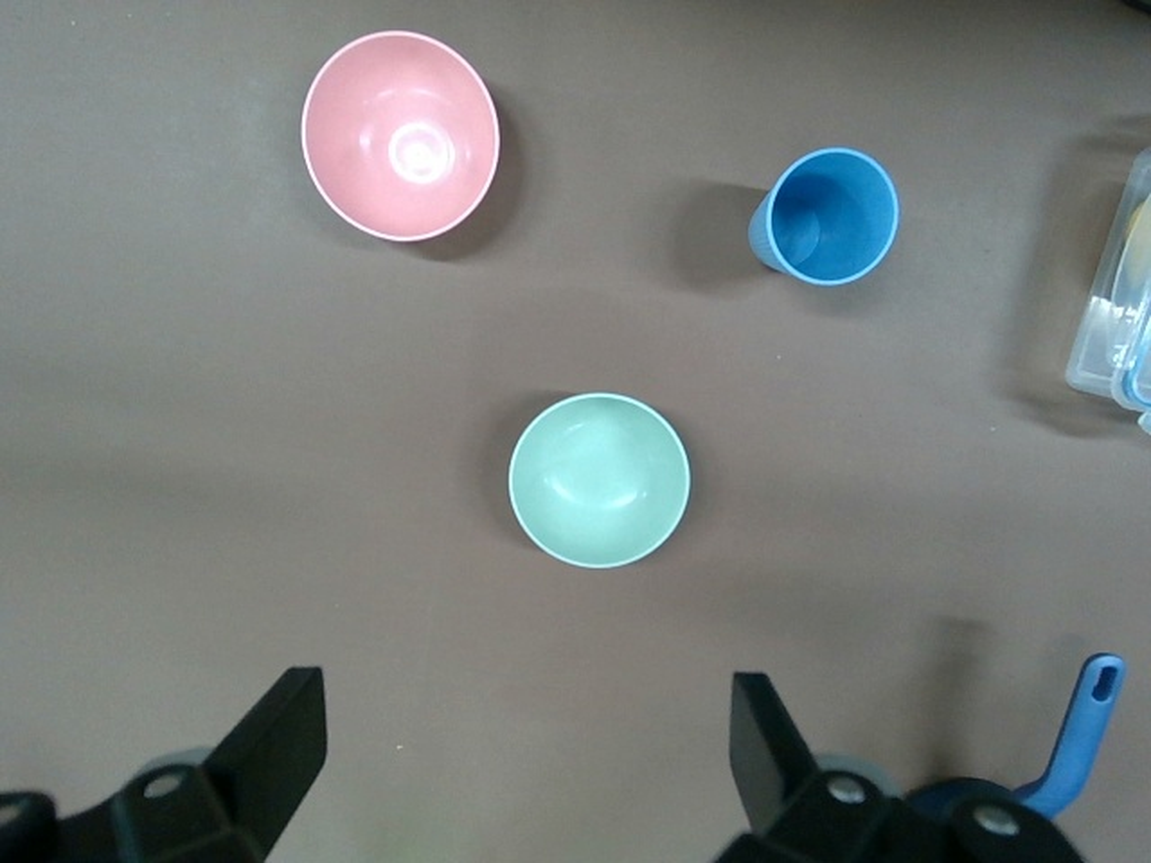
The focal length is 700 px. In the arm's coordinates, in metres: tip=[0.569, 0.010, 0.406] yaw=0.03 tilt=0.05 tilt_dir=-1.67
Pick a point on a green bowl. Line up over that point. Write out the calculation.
Green bowl: at (597, 475)
Going straight down, the gripper lands at: (564, 426)
Gap right in the image: about 0.027 m
Gap up in the image: about -0.044 m
Image right, in the arm's axes = (cos(yaw), sin(yaw)) = (cos(0.03), sin(0.03)) = (1.000, 0.030)
Image up, in the arm's axes = (-sin(yaw), cos(yaw)) = (-0.030, 1.000)
Move = gap right * image right + gap up * image up = 0.027 * (1.000, 0.030) + (-0.044) * (-0.030, 1.000) = (0.028, -0.043) m
Goal = tip + move = (0.569, 0.010) + (0.028, -0.043) = (0.597, -0.033) m
Distance to move = sqrt(0.028^2 + (-0.043)^2) = 0.051 m
Already lined up (within 0.02 m)? 0.051 >= 0.02, so no
